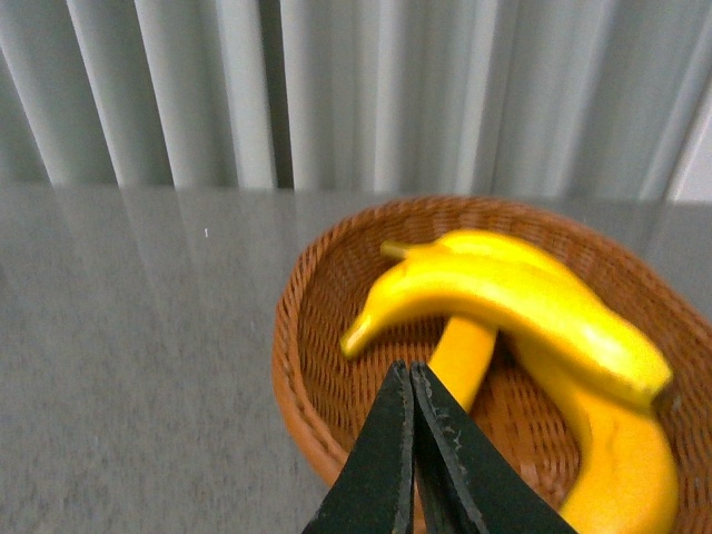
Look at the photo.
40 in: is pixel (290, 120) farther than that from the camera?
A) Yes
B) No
B
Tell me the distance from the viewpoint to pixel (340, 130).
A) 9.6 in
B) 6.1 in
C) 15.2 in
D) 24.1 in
D
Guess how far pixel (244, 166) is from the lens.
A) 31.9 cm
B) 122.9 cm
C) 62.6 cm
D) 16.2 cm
C
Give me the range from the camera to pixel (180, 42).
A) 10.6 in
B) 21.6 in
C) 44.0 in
B
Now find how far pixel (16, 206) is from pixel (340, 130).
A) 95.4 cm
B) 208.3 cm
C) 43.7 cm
C
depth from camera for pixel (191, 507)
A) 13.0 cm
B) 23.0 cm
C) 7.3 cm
B
